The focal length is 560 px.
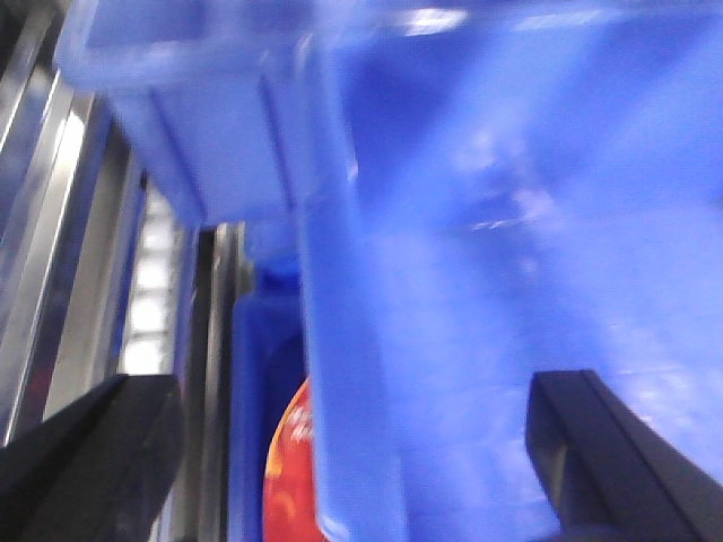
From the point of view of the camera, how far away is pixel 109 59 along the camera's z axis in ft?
1.05

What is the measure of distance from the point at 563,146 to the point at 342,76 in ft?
0.50

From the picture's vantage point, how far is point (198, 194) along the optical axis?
441 millimetres

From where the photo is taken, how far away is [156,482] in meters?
0.10

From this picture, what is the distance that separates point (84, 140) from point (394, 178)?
12.90 inches

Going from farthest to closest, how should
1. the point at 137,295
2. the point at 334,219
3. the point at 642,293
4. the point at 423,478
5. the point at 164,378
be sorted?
the point at 137,295 > the point at 642,293 > the point at 423,478 > the point at 334,219 > the point at 164,378

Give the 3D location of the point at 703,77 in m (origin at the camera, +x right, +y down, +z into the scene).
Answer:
(0.205, -0.097, 0.323)

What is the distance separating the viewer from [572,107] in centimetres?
33.2

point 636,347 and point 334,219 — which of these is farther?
point 636,347

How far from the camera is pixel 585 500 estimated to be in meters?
0.09

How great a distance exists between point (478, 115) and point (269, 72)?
0.13 m

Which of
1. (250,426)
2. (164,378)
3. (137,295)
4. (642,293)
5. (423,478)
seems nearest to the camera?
(164,378)

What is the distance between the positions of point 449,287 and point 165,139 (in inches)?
8.68

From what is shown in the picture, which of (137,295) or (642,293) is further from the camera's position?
(137,295)

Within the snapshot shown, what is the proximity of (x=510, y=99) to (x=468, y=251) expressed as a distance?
0.11 m

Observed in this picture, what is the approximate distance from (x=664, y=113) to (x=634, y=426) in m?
0.31

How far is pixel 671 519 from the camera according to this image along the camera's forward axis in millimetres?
72

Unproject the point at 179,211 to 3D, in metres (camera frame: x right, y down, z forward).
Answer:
(-0.137, -0.027, 0.452)

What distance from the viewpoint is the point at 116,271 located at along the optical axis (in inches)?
19.24

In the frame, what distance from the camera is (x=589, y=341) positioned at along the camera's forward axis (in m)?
0.36

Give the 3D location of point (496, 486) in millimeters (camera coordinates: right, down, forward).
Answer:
(82, 133, 310)

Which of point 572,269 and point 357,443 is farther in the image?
point 572,269

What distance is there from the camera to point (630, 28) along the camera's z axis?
294 millimetres
